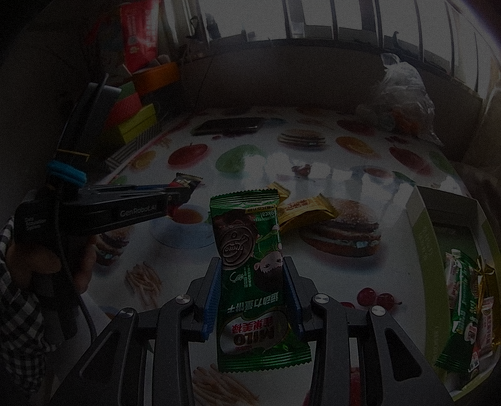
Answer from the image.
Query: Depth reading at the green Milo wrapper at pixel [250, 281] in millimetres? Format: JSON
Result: {"answer_mm": 109}
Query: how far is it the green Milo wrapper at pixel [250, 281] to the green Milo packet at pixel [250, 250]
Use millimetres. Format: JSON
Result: {"answer_mm": 20}
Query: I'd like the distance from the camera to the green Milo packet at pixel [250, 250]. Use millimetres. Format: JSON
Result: {"answer_mm": 121}
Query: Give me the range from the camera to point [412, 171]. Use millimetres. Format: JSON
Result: {"answer_mm": 239}
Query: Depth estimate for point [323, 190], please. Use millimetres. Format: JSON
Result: {"answer_mm": 233}
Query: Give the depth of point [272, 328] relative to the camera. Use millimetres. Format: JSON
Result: {"answer_mm": 94}
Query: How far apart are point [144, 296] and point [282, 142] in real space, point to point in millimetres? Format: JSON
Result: {"answer_mm": 323}
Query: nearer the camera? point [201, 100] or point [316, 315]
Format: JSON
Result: {"answer": "point [316, 315]"}
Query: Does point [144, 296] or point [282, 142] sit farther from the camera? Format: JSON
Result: {"answer": "point [282, 142]"}
